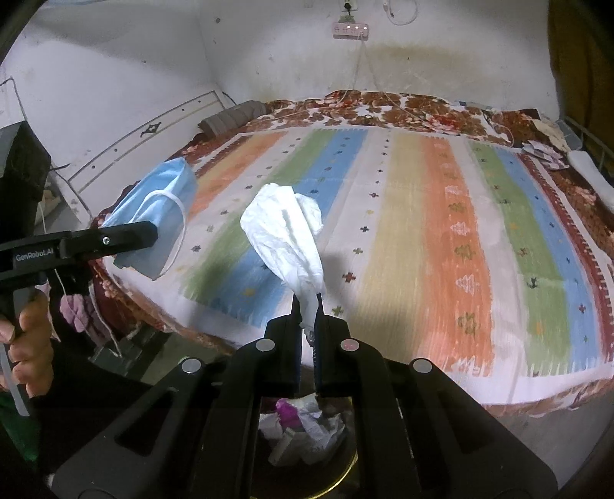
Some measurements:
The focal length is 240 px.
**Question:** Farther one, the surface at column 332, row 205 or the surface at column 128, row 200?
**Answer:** the surface at column 332, row 205

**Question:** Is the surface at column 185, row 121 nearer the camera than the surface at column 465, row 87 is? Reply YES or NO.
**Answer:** NO

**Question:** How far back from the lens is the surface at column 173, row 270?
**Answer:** 0.445m

